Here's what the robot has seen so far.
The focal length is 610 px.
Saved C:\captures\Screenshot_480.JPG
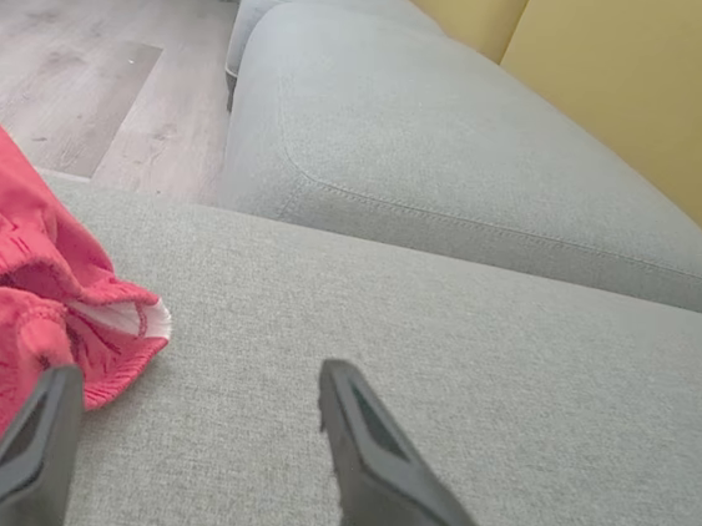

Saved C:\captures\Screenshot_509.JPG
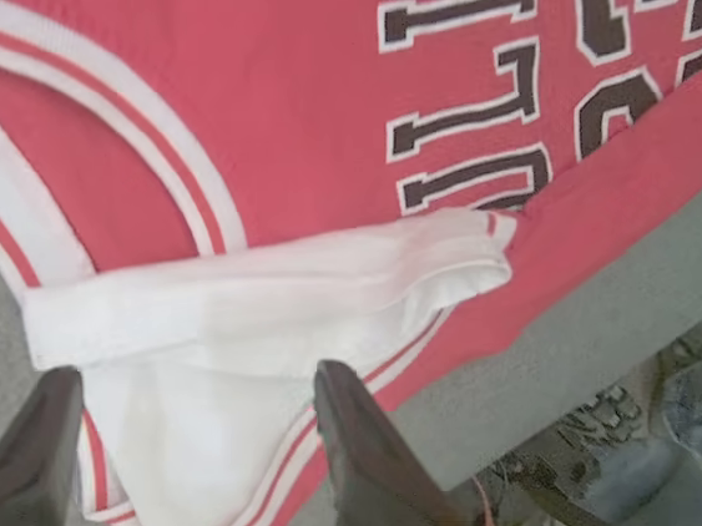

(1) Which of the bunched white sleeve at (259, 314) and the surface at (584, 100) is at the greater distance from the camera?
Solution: The surface at (584, 100)
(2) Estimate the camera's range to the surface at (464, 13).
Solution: 20 cm
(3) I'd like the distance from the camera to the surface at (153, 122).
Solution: 15 cm
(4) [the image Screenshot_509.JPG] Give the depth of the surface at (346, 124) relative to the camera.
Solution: 19 cm
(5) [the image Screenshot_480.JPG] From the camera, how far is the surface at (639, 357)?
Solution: 40 cm
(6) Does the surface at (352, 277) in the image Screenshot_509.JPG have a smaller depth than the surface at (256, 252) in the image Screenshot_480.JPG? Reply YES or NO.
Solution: YES
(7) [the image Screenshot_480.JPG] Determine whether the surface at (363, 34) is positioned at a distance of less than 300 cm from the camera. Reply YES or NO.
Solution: YES
